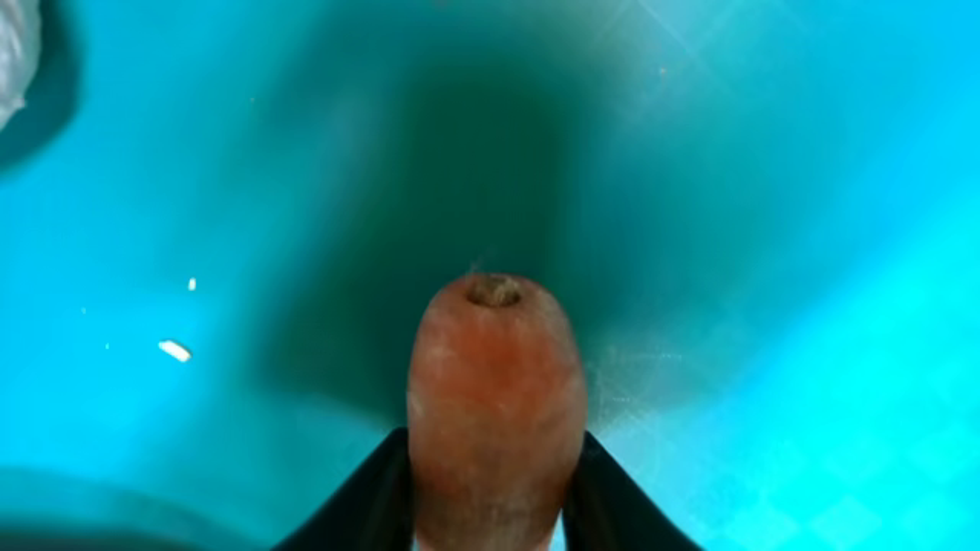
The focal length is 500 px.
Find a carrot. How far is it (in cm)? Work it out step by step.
Location: (498, 400)
Edges: (408, 412), (585, 412)
Apparent span = 585 − 408 = 177 px
Physical span ≈ 2.8 cm
Depth = focal length × physical span / apparent span = 500 × 2.8 / 177 = 7.9 cm
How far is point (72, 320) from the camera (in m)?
0.10
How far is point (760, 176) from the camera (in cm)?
8.2
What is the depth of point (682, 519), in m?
0.11
